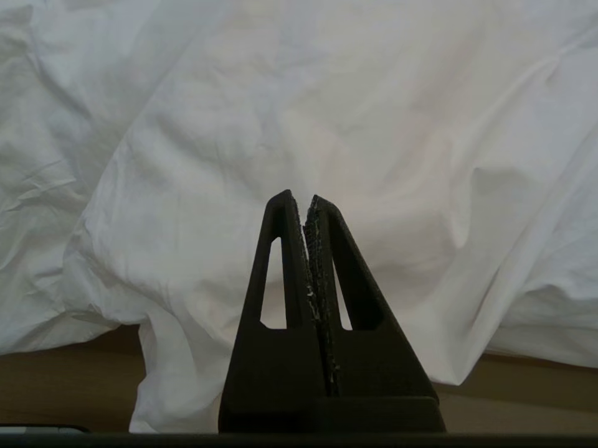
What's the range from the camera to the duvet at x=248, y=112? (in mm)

About 221 mm.

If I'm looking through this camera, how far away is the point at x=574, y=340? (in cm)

It's about 27.5 cm away.

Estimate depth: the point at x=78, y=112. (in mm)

The camera is 298 mm from the point at x=78, y=112.

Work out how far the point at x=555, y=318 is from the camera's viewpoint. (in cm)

24.3 cm, roughly.

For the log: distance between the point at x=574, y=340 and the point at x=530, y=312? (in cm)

About 5.6 cm apart.

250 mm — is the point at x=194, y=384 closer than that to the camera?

yes

